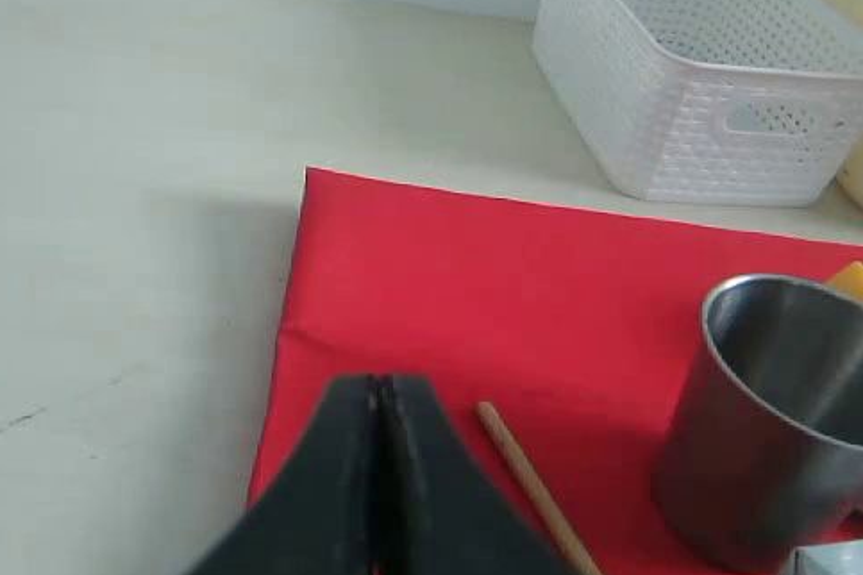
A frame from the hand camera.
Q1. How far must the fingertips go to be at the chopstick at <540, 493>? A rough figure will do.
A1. Roughly 21 cm.

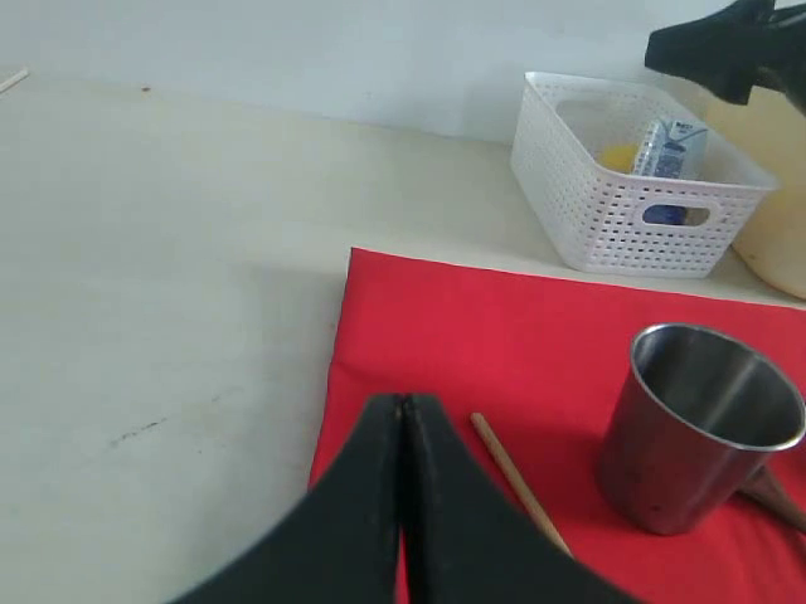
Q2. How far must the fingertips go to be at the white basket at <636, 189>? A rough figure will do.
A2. Roughly 37 cm.

